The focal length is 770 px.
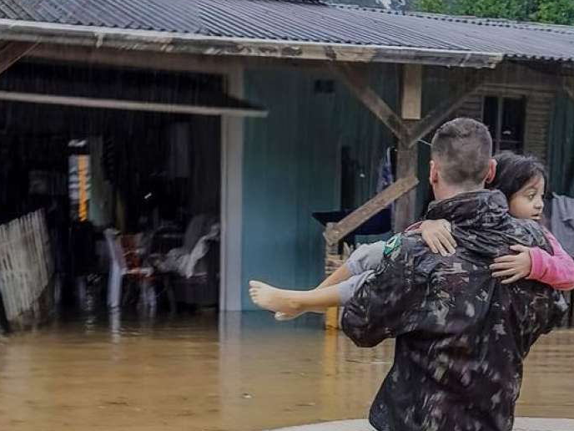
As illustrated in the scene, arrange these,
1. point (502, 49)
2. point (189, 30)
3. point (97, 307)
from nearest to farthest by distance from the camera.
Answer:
point (189, 30), point (502, 49), point (97, 307)

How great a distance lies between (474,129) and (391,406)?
1.21 meters

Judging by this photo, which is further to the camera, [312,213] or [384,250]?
[312,213]

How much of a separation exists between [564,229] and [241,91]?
13.5ft

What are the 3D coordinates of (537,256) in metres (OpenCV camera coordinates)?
(0.96, 0.16, 2.97)

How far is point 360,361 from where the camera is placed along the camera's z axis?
253 inches

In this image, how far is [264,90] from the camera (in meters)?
9.08

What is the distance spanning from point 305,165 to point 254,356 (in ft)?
11.2

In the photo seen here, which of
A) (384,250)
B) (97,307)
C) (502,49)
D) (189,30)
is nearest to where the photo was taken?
(384,250)

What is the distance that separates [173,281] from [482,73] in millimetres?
4252

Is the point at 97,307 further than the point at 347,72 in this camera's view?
Yes

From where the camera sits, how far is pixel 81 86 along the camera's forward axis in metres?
7.86

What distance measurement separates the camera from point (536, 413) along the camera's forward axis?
4981 mm

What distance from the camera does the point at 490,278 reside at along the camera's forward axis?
2973 mm

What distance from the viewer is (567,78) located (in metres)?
8.18

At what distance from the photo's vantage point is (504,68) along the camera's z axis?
8401 millimetres

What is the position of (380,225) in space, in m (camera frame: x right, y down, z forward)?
(1.04, 0.11, 8.62)

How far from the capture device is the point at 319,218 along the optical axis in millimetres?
8694

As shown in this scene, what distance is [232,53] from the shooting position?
636 cm

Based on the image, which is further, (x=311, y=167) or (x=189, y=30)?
(x=311, y=167)

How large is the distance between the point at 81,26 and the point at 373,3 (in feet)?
92.2

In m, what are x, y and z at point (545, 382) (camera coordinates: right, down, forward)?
(1.97, 1.28, 5.88)

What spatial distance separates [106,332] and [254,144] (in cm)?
291
